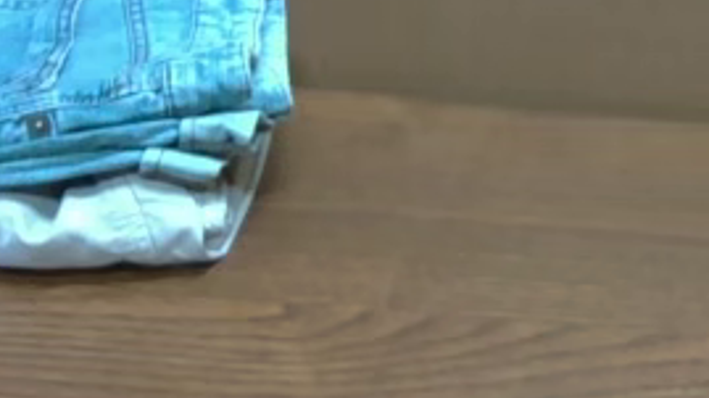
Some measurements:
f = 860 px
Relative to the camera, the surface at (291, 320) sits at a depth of 0.40 metres.
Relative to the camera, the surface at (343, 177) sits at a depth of 0.52 metres.
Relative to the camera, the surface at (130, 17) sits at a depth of 0.50 metres.
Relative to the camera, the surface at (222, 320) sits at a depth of 0.40 metres.
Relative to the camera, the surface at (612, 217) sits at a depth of 0.48 metres.
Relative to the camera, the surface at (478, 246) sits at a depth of 0.45 metres.
